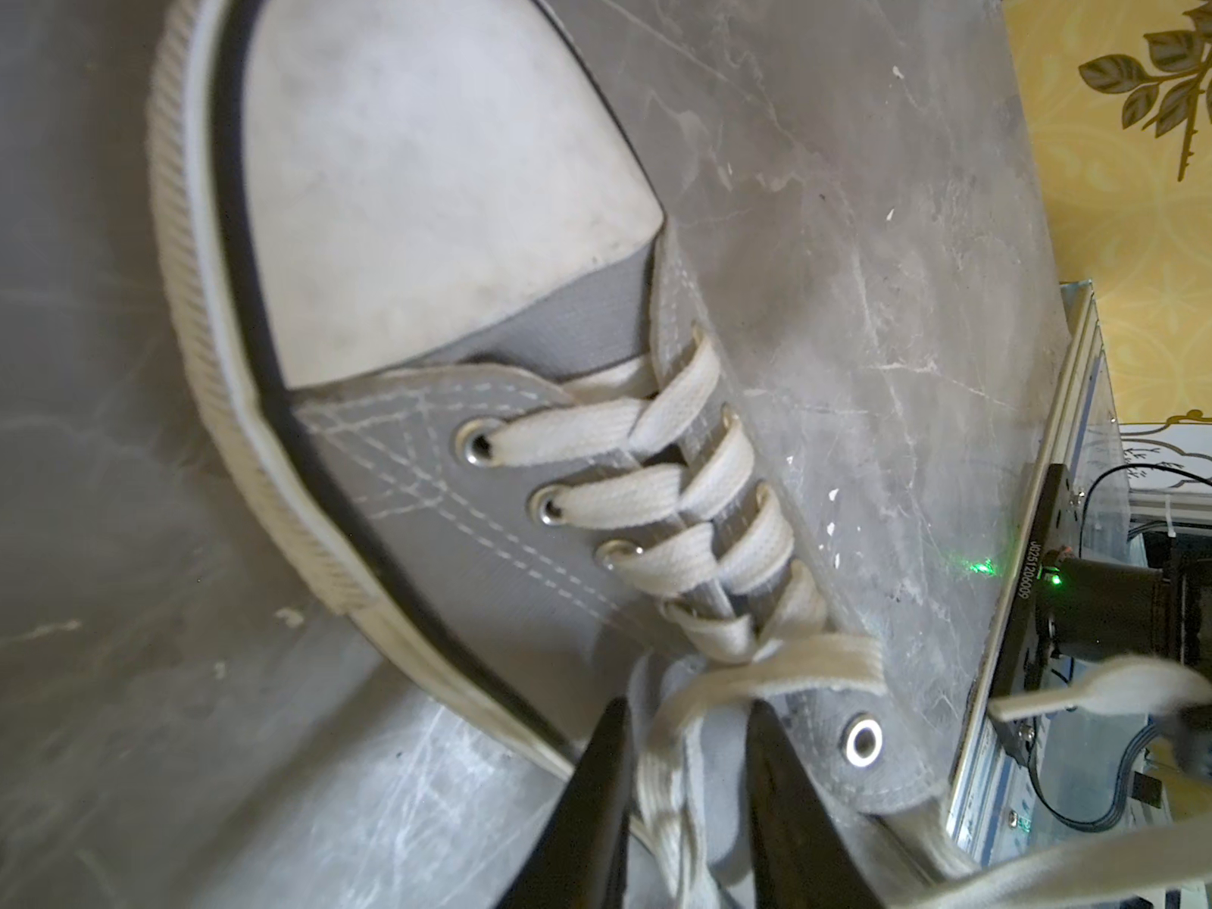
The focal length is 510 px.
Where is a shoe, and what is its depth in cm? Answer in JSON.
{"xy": [463, 383], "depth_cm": 7.3}
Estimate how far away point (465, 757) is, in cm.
11.2
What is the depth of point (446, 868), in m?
0.11
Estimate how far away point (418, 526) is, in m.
0.08
